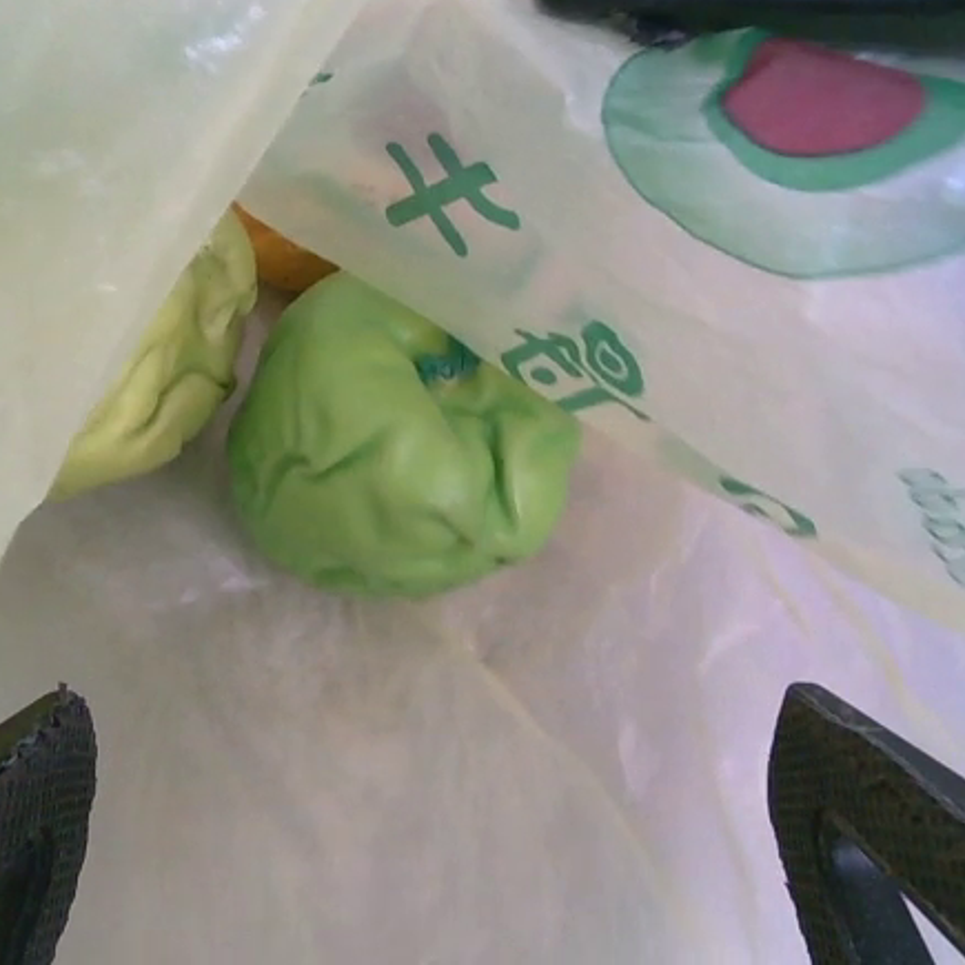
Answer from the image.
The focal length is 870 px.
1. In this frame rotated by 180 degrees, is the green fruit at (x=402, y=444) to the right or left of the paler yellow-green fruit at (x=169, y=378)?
left
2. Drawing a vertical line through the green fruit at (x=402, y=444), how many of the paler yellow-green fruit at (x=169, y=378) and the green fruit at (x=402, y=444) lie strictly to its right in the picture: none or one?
none
